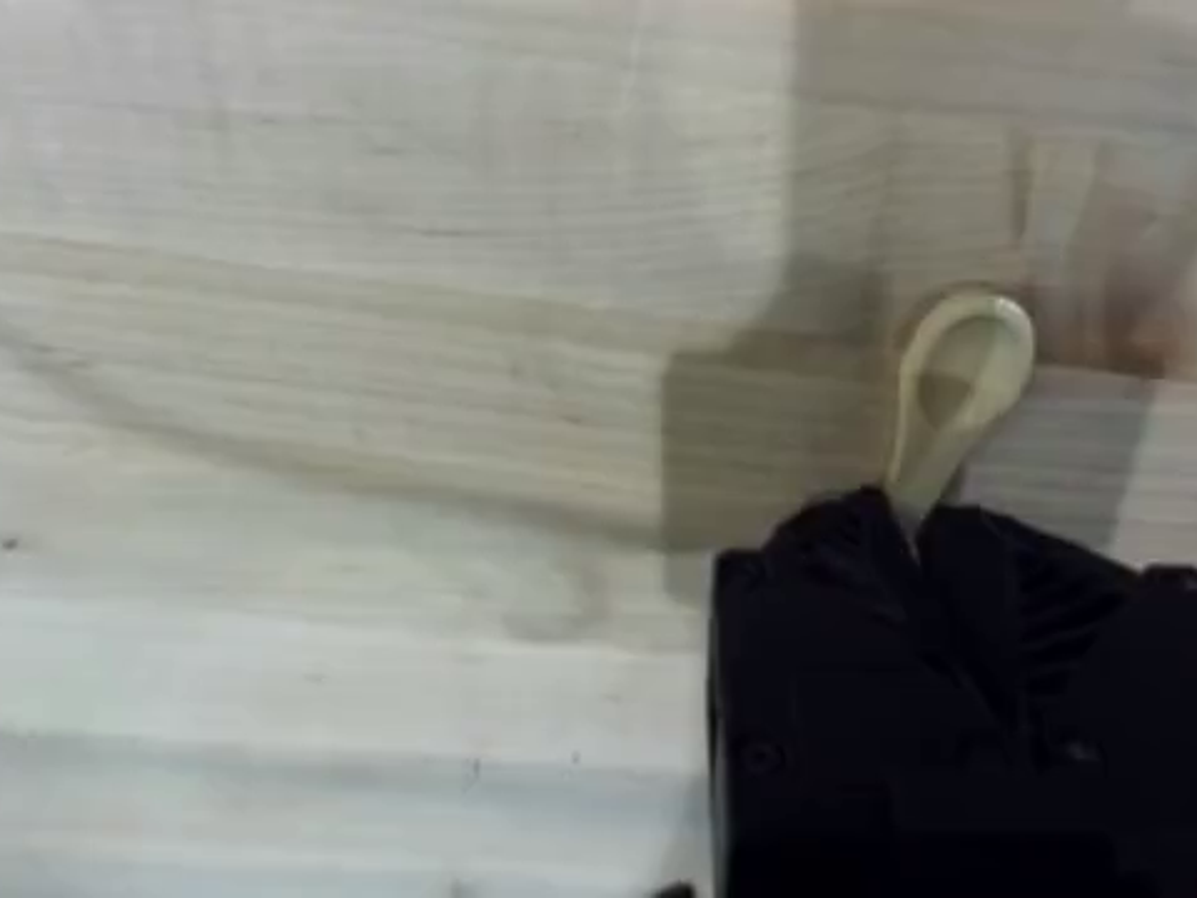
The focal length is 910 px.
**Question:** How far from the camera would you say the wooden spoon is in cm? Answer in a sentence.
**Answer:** In this image, the depth of the wooden spoon is roughly 20.4 centimetres.

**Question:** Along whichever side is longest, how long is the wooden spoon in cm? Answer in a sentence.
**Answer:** The maximum extent of the wooden spoon is roughly 4.7 centimetres.

